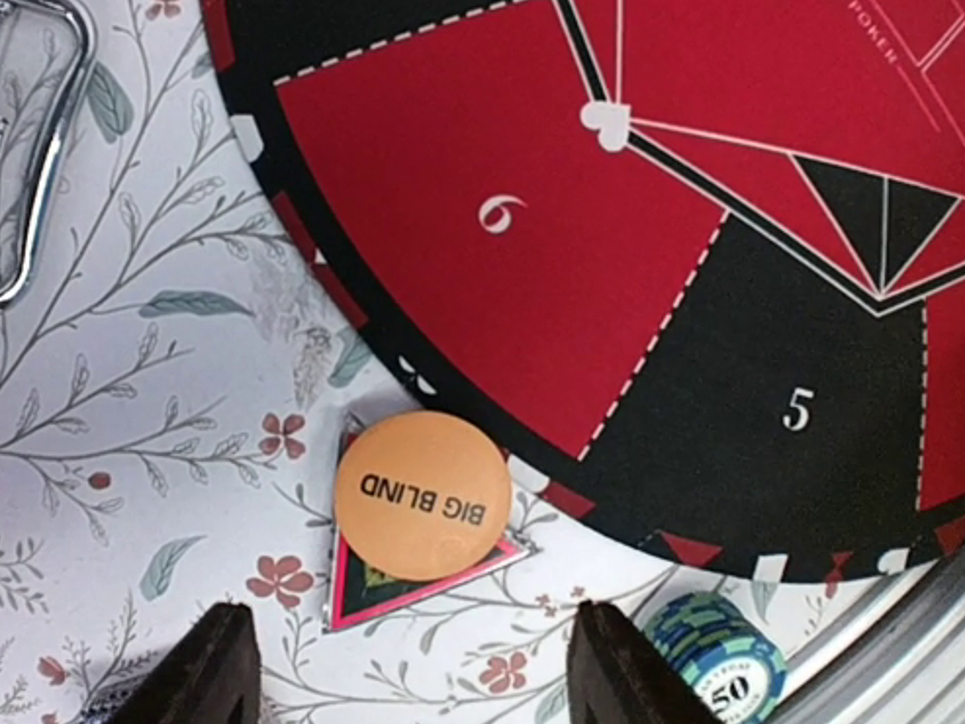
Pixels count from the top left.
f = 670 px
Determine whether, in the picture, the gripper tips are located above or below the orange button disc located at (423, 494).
Below.
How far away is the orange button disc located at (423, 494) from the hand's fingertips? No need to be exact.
3 inches.
